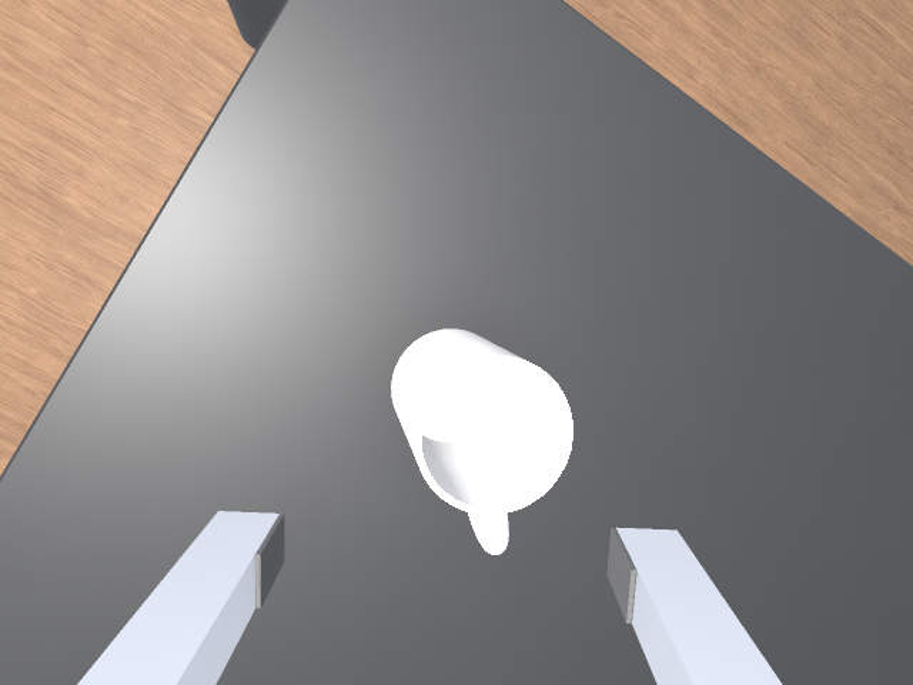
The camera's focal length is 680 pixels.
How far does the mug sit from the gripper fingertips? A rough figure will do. roughly 0.25m
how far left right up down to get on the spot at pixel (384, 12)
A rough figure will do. Move 0.04m left and 0.17m up.
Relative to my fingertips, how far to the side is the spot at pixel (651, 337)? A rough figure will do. For the spot at pixel (651, 337): 0.12m right.
